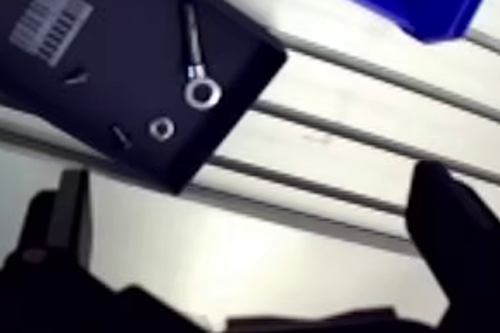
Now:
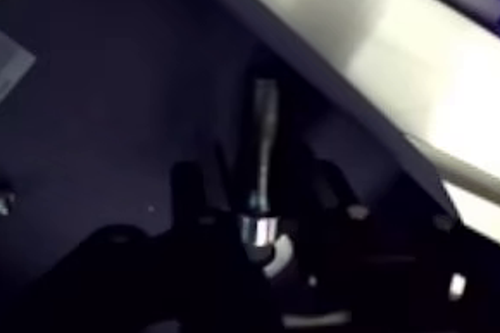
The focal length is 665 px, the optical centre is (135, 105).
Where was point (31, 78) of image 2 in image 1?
[92, 17]
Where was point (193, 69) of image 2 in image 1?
[158, 4]
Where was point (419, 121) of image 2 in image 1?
[268, 18]
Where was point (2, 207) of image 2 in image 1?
[84, 79]
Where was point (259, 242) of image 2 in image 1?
[198, 77]
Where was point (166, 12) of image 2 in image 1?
out of view
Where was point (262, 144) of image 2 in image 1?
[191, 30]
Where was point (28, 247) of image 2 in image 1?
[95, 102]
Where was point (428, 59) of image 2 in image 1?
out of view
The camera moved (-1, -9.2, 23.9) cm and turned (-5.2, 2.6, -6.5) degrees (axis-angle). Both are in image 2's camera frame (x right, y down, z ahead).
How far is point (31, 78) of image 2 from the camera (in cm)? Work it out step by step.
In image 1: (92, 17)
Lens distortion: small
Without the rotation = (92, 17) rotated by (5.2, -2.6, 6.5) degrees = (75, -52)
Parallax in y = -52 - 78 = -130 px
Pixels from centre = -52 - 105 = -157 px
Depth = (focal length × move down - pixels from centre × move ahead) / parallax = (665 × (-9.2) - (-157) × 23.9) / (-130) = (-6118 - (-3752.3)) / (-130) = -2365.7 / (-130) = 18.2 cm
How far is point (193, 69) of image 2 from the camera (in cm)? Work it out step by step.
In image 1: (158, 4)
Lens distortion: small
Without the rotation = (158, 4) rotated by (5.2, -2.6, 6.5) degrees = (143, -57)
Parallax in y = -57 - 69 = -126 px
Pixels from centre = -57 - 105 = -162 px
Depth = (focal length × move down - pixels from centre × move ahead) / parallax = (665 × (-9.2) - (-162) × 23.9) / (-126) = (-6118 - (-3871.8)) / (-126) = -2246.2 / (-126) = 17.8 cm
